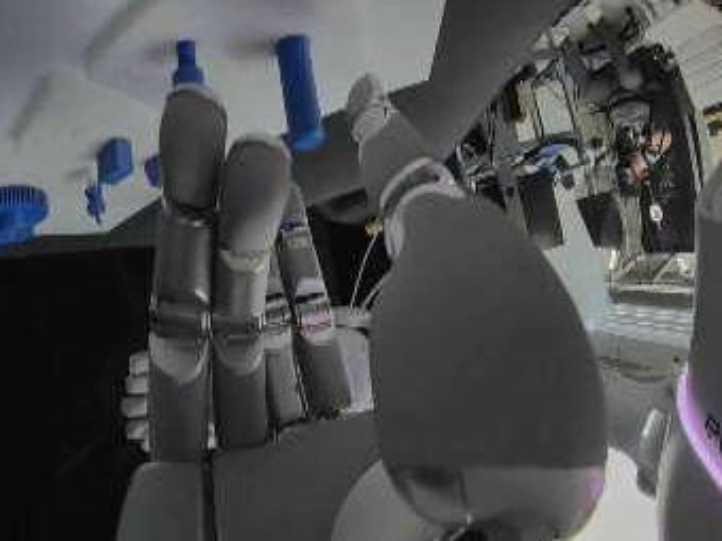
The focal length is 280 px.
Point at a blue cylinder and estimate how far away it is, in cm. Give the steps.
Pixel: (291, 49)
Opposite edges: (291, 35), (307, 150)
Apparent span = √((307 - 291)² + (150 - 35)²) = 116 px
Actual span ≈ 4.7 cm
Distance from the camera = focal length × actual span / apparent span = 280 × 4.7 / 116 = 11.3 cm
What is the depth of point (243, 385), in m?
0.080
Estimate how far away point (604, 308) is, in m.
2.658
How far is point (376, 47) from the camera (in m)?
0.156
